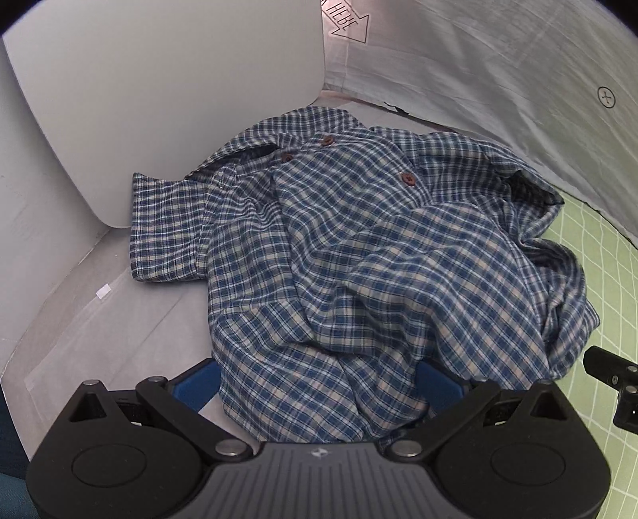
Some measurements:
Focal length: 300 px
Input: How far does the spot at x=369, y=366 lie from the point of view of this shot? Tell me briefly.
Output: Looks like 176 millimetres.
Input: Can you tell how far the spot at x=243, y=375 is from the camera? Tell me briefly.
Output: Around 178 millimetres.
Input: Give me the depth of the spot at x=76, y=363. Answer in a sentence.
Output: I'd say 207 millimetres.
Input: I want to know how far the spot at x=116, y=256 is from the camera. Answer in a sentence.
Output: The spot at x=116, y=256 sits about 263 millimetres away.
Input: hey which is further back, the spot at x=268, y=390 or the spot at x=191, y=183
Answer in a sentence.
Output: It's the spot at x=191, y=183.
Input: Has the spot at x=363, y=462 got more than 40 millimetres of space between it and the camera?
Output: yes
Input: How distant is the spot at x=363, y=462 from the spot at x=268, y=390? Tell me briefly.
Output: Best guess: 125 millimetres.
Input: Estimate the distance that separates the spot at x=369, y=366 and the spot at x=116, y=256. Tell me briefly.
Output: Roughly 274 millimetres in a straight line.
